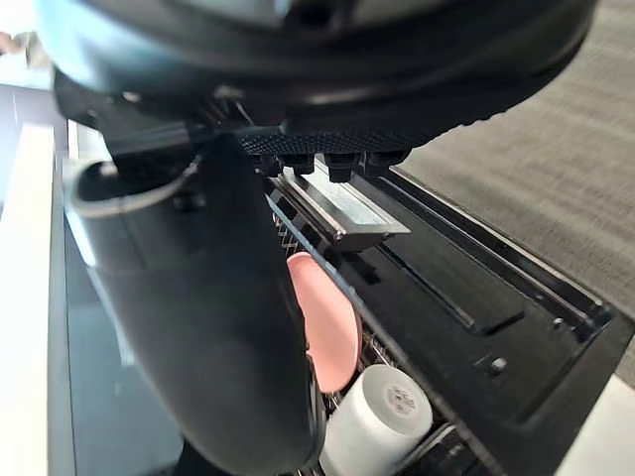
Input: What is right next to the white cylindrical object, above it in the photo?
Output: A pink rounded object
Input: How far apart, point to point, are the point located at (383, 421) and pixel (453, 106), in cm? Round it. Return JSON.
Output: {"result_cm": 25}
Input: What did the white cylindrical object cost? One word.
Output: Unknown
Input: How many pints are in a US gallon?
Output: Eight pints
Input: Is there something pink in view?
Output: Yes, there is a pink rounded object in view.
